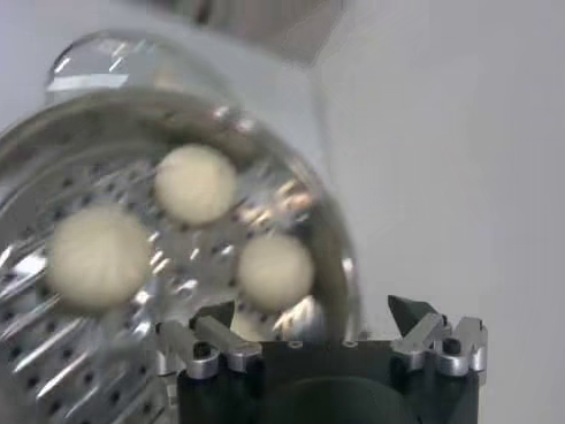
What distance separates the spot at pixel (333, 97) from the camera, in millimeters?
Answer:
764 mm
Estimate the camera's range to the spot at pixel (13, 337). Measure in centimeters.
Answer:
25.7 cm
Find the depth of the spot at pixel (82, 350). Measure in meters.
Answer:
0.273 m
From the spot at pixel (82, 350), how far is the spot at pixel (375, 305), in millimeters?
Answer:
434 mm
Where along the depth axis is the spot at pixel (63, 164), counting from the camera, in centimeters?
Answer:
32.2 cm
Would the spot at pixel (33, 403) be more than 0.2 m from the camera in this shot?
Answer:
yes
